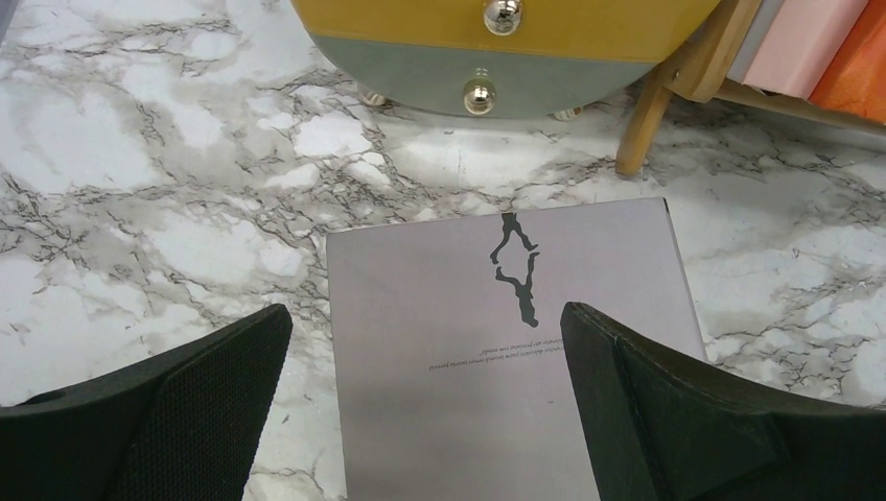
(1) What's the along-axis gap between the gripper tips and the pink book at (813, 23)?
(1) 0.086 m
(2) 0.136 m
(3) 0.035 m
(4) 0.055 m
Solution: 2
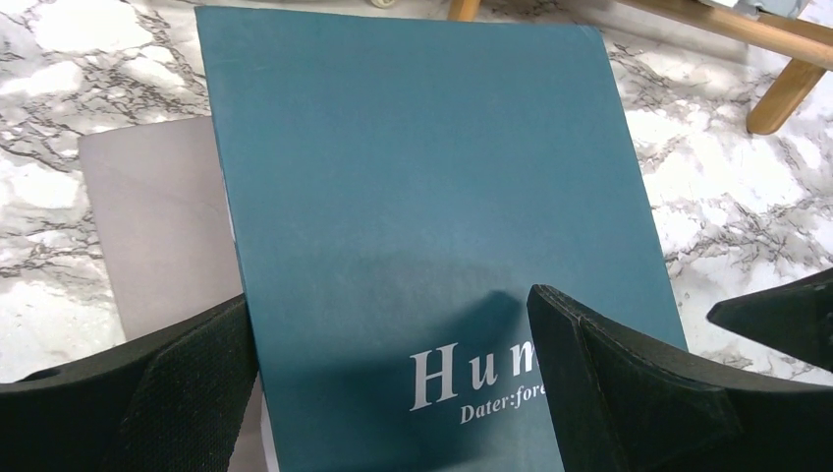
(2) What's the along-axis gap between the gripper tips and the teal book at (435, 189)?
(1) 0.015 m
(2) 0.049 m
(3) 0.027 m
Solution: 3
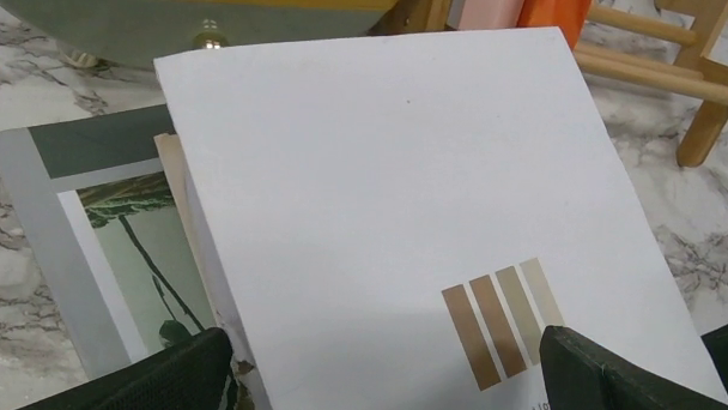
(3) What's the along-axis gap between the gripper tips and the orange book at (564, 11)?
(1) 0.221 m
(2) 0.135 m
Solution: 1
